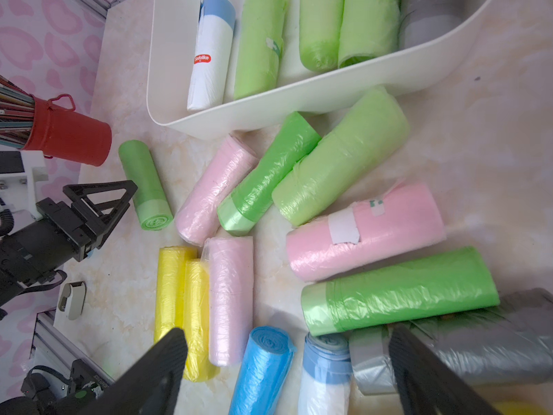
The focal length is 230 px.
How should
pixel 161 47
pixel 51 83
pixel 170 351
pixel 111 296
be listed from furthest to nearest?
pixel 51 83
pixel 111 296
pixel 161 47
pixel 170 351

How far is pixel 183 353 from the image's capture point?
0.096 m

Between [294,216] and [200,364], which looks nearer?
[294,216]

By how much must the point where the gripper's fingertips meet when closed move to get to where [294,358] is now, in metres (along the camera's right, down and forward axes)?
(0.018, 0.107, 0.164)

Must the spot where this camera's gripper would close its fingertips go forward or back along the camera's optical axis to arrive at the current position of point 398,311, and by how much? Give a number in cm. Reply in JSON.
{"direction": "forward", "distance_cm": 8.7}

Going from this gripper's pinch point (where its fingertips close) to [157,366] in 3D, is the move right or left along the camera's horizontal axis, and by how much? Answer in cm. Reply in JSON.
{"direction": "left", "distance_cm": 4.2}

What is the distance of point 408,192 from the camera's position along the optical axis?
18.2 centimetres

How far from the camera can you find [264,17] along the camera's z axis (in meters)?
0.268

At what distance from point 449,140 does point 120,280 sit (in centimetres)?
53.1

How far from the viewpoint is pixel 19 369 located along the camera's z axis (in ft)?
1.888

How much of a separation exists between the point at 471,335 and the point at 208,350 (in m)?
0.257

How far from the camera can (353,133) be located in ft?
0.663

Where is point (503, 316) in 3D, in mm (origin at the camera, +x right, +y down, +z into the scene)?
(157, 70, 155)

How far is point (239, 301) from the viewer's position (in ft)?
0.862

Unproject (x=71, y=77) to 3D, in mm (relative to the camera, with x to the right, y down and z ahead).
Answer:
(-504, -299, 588)

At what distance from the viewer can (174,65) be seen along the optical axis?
1.128 feet

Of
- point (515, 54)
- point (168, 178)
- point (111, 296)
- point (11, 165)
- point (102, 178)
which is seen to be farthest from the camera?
point (102, 178)

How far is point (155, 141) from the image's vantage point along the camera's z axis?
1.397 ft

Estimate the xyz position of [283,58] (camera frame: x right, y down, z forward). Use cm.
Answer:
(0.9, -18.0, 30.2)

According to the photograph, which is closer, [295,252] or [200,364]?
[295,252]

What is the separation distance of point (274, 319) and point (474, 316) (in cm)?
19.0

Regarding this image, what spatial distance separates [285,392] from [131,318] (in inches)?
11.78

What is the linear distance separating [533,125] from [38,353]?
36.76 inches

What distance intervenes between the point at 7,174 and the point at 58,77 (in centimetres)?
45.0

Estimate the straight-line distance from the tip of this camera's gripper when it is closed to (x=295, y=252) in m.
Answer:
0.128

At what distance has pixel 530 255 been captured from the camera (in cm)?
17.4

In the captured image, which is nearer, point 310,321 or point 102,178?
point 310,321
